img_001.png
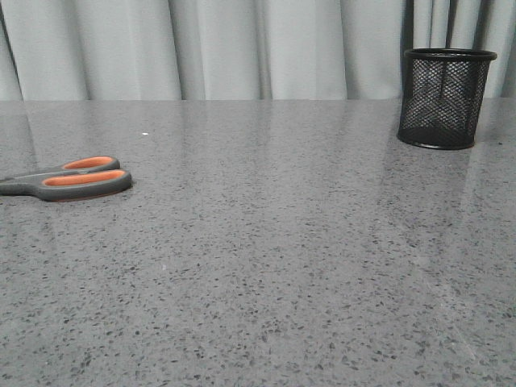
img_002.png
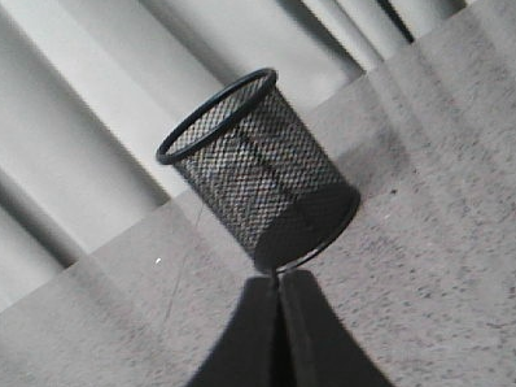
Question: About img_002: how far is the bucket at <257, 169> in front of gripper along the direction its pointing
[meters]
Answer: 0.229 m

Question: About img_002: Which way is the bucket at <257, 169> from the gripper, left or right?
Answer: Left

